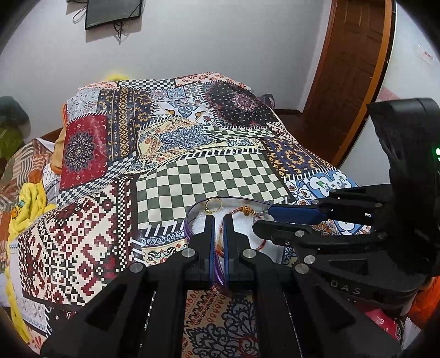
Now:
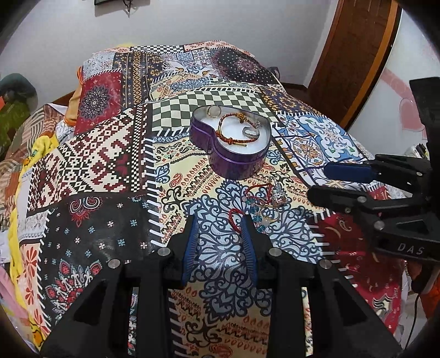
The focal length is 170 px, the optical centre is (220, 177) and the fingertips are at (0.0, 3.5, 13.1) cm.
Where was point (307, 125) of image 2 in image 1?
[319, 190]
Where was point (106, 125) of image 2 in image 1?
[85, 212]
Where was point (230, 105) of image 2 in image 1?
[231, 178]
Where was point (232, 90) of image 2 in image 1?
[232, 153]
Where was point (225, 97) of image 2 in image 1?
[224, 165]
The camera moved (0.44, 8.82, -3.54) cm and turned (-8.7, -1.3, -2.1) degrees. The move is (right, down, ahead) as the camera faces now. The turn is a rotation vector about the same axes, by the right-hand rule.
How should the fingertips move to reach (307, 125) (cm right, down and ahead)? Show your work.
Match in image 1: (319, 190)
Lens distortion: too large to triangulate
Depth ≈ 27.5 cm
Right of the camera ≈ 16.3 cm
Down from the camera ≈ -9.7 cm
From the fingertips = (right, down, depth) − fingertips = (16.3, -9.7, 27.5) − (0.0, 3.5, 13.1) = (16.3, -13.2, 14.4) cm
Between the fingers? no
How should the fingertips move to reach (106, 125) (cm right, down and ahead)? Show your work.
Match in image 1: (85, 212)
Lens distortion: too large to triangulate
Depth ≈ 19.7 cm
Right of the camera ≈ -16.6 cm
Down from the camera ≈ -7.5 cm
From the fingertips = (right, down, depth) − fingertips = (-16.6, -7.5, 19.7) − (0.0, 3.5, 13.1) = (-16.6, -11.0, 6.6) cm
Between the fingers? no
